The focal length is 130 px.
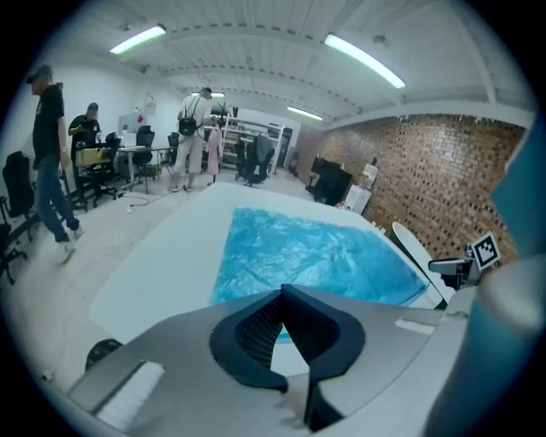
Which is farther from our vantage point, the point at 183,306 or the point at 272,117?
the point at 272,117

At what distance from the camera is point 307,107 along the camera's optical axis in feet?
11.279

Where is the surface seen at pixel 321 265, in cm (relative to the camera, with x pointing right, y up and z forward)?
(9.8, -9.5, 25.8)

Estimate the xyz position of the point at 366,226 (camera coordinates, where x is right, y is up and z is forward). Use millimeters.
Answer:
(447, -31, 553)

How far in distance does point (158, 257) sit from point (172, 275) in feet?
0.154

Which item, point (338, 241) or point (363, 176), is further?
point (363, 176)

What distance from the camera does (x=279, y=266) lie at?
23.0 cm

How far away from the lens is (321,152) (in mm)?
4450

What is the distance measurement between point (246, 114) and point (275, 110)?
1818mm

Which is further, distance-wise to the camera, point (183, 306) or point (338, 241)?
point (338, 241)

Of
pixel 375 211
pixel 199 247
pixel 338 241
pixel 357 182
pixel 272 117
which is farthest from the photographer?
pixel 272 117

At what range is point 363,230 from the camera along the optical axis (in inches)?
19.57

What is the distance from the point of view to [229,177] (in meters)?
3.420

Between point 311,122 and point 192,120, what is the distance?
171.13 inches

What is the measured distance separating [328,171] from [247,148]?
6.017 ft

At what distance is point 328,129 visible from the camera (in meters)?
4.046

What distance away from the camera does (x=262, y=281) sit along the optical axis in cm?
19.3

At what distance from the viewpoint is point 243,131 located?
12.653 ft

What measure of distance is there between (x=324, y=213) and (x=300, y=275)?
38.7 centimetres

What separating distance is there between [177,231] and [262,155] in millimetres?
2106

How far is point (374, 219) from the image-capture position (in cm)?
191.5

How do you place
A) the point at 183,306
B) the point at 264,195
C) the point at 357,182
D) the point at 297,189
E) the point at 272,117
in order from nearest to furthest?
1. the point at 183,306
2. the point at 264,195
3. the point at 357,182
4. the point at 297,189
5. the point at 272,117

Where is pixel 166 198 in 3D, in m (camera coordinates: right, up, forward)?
(-1.695, 0.344, 1.657)
